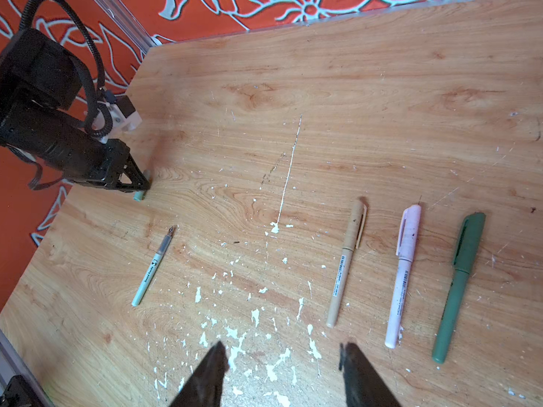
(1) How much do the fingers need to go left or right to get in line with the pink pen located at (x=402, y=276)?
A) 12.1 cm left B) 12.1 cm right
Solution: B)
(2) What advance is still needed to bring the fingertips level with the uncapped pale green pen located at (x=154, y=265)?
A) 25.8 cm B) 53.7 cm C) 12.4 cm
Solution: A)
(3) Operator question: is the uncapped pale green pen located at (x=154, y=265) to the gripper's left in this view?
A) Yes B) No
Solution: A)
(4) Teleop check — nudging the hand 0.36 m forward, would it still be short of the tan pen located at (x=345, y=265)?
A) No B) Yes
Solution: A)
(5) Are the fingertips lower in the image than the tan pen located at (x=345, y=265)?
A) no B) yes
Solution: B)
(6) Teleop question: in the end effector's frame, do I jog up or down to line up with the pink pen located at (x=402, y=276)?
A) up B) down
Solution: B)
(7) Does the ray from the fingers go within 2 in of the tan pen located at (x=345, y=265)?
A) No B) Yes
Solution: A)
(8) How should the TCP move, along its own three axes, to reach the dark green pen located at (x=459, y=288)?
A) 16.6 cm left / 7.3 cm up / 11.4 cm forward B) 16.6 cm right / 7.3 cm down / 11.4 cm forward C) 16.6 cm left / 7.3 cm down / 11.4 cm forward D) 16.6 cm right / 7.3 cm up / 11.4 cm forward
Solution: B)
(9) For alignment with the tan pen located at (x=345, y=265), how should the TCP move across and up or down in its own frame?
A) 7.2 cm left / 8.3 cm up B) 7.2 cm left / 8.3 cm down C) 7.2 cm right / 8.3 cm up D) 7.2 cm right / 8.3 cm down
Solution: D)
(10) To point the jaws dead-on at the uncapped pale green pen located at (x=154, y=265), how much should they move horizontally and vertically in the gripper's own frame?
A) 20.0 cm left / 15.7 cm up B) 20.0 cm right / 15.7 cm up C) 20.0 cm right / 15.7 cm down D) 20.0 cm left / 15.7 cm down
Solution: D)
